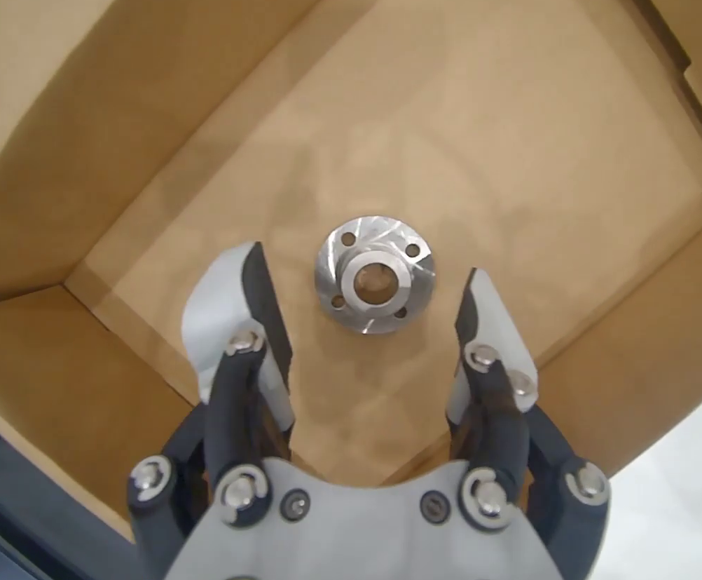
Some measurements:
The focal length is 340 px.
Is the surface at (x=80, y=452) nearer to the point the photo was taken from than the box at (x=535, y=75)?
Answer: Yes
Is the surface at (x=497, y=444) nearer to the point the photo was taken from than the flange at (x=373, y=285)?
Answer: Yes
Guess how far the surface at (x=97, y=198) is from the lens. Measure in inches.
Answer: 5.0 inches
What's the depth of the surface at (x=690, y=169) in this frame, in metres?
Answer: 0.149 metres
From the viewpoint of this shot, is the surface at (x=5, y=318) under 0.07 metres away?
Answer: No
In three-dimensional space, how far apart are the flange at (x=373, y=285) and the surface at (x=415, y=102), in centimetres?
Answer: 8.5 centimetres
